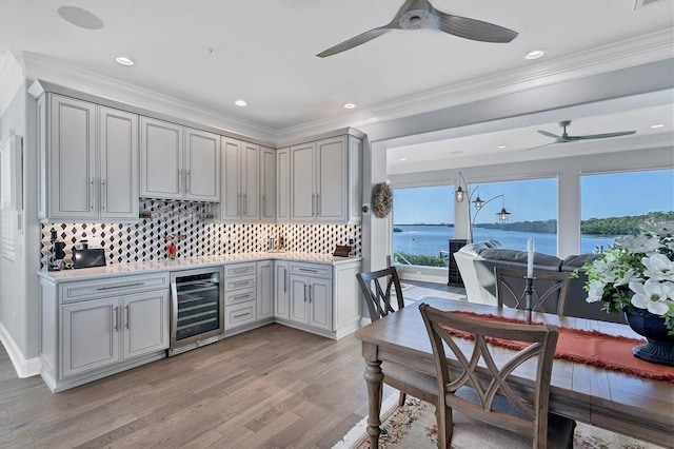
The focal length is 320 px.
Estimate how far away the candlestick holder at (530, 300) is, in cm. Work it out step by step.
Endpoints: (530, 277), (528, 323)
True size ≈ 26.6 cm
Apparent size = sqrt((530 - 528)^2 + (323 - 277)^2) = 46 px
Depth = focal length * true size / apparent size = 320 * 26.6 / 46 = 185.0 cm
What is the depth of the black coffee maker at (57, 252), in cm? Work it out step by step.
Endpoints: (54, 229), (54, 270)
True size ≈ 38.2 cm
Apparent size = 270 - 229 = 41 px
Depth = focal length * true size / apparent size = 320 * 38.2 / 41 = 298.1 cm
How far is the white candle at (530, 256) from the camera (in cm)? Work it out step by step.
Endpoints: (530, 238), (530, 278)
True size ≈ 22.7 cm
Apparent size = 278 - 238 = 40 px
Depth = focal length * true size / apparent size = 320 * 22.7 / 40 = 181.6 cm
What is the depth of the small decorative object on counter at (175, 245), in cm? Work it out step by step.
Endpoints: (175, 233), (175, 259)
True size ≈ 31.2 cm
Apparent size = 259 - 233 = 26 px
Depth = focal length * true size / apparent size = 320 * 31.2 / 26 = 384.0 cm
